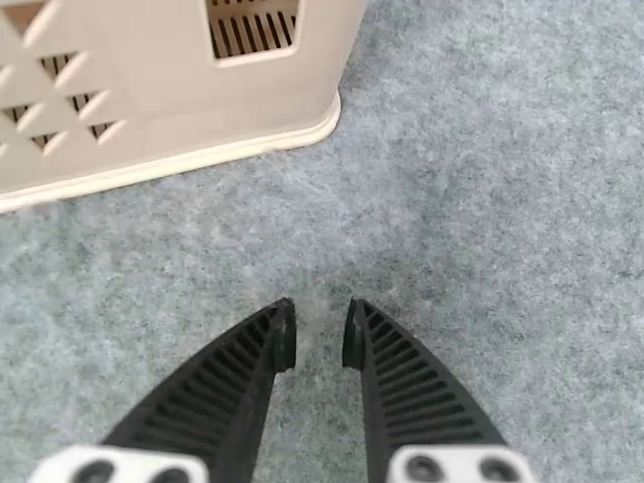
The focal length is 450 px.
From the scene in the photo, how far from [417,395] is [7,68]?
4.37 inches

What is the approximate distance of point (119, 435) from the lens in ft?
0.254

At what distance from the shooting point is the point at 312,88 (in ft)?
0.472

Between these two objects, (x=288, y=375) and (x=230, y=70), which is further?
(x=288, y=375)

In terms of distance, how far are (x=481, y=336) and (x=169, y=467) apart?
12.5 cm

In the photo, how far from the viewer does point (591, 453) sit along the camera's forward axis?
0.160m

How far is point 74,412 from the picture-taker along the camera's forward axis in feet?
0.459

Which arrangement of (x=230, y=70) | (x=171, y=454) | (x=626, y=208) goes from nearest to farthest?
(x=171, y=454), (x=230, y=70), (x=626, y=208)

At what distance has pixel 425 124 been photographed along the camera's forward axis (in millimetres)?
185

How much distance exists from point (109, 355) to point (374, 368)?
0.092 metres

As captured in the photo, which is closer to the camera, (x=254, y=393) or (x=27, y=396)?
(x=254, y=393)

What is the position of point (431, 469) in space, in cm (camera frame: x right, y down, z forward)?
(1.6, 3.7, 7.4)

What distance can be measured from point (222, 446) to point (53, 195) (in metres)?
0.117

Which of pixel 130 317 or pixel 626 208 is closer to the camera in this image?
pixel 130 317

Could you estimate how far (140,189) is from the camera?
0.528ft

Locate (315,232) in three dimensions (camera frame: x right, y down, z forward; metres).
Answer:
(-0.006, -0.003, 0.166)

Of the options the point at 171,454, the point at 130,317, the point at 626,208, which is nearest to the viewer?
the point at 171,454

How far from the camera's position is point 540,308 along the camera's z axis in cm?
17.2

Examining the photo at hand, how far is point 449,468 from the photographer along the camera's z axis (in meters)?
0.072

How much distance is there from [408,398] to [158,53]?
0.096 meters

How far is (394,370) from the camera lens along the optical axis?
0.333ft

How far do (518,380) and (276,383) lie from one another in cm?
8.7

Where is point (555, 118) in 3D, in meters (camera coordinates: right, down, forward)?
(0.097, -0.053, 0.196)
